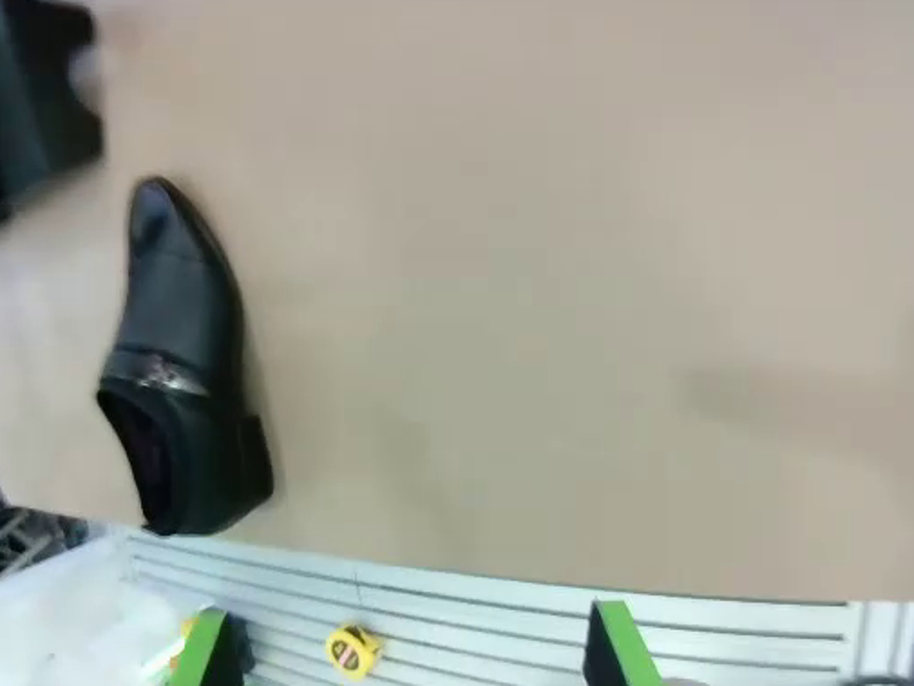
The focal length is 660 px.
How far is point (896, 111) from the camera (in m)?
0.210
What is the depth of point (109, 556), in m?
2.058
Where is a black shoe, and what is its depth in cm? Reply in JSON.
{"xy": [171, 395], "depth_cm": 43.1}
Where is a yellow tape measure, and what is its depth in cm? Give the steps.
Location: (352, 647)
Opposite edges: (334, 631), (370, 667)
Apparent span = √((370 − 334)² + (667 − 631)²) = 51 px
True span ≈ 5.6 cm
Distance from the camera = focal length × true span / apparent span = 660 × 5.6 / 51 = 72.5 cm
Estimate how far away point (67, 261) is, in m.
0.599
